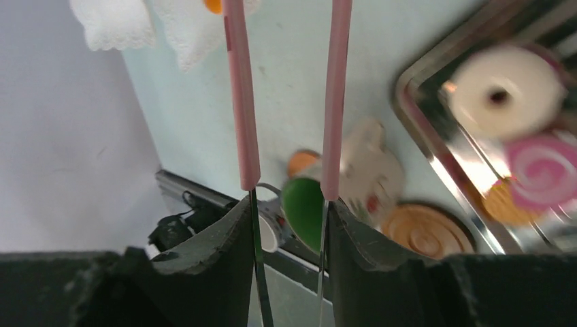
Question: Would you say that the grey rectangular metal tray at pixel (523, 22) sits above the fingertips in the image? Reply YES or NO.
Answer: YES

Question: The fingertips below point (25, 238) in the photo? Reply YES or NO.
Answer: NO

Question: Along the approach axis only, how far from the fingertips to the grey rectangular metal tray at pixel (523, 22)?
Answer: 139 millimeters

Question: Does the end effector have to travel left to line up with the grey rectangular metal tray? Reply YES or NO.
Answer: NO

